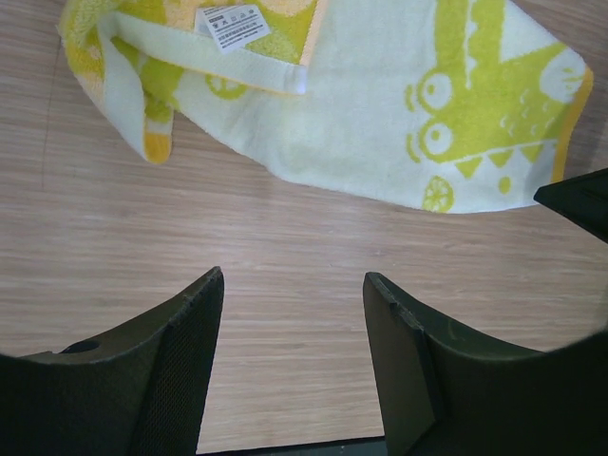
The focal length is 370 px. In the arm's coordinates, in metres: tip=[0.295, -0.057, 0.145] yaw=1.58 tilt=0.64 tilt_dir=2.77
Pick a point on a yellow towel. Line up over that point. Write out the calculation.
Yellow towel: at (431, 104)
Spot straight below the gripper: (250, 204)
Offset right in the image ≈ 0.138 m
Offset up in the image ≈ 0.071 m
Image right, in the arm's axes = (cos(yaw), sin(yaw)) = (cos(1.58), sin(1.58)) = (-0.009, 1.000)
Image up, in the arm's axes = (-sin(yaw), cos(yaw)) = (-1.000, -0.009)
Move = offset right · image right + offset up · image up = 0.138 · (-0.009, 1.000) + 0.071 · (-1.000, -0.009) = (-0.072, 0.137) m
New position = tip + move = (0.295, -0.057) + (-0.072, 0.137) = (0.223, 0.080) m
Distance to move = √((-0.072)² + 0.137²) = 0.155 m
Lined up to begin with (within 0.02 m)? 0.155 ≥ 0.02, so no
